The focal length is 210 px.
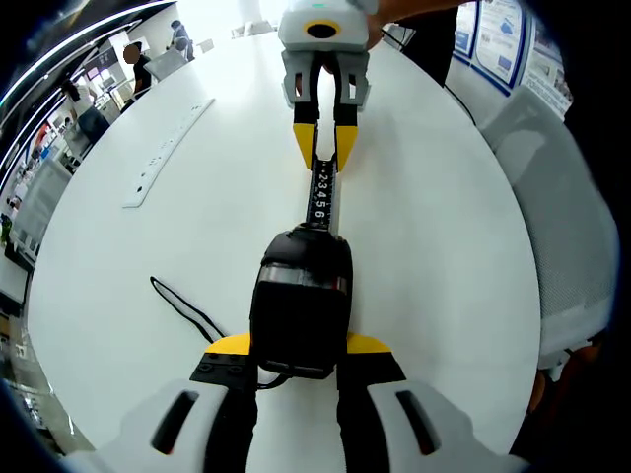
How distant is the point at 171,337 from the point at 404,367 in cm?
20.5

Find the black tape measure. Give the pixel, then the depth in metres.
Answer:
(301, 311), 0.083 metres

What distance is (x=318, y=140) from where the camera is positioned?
0.805ft

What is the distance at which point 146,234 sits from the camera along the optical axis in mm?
198

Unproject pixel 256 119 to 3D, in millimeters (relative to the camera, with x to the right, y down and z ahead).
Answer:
(-78, -189, 280)

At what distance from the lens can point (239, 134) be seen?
0.263 m

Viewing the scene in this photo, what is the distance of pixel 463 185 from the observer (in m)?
0.207

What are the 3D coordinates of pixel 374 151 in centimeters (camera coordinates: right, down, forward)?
(8.5, -11.2, 23.3)

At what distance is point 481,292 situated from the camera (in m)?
0.149

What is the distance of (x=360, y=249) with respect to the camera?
17.7 centimetres

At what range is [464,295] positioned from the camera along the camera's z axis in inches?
5.92

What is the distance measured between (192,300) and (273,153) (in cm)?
18.9

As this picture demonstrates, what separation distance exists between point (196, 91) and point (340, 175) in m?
0.511

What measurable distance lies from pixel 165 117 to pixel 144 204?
0.292 m

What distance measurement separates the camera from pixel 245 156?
0.239m

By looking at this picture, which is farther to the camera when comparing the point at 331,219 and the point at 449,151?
the point at 449,151

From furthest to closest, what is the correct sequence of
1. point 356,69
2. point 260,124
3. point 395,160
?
point 260,124 > point 395,160 > point 356,69
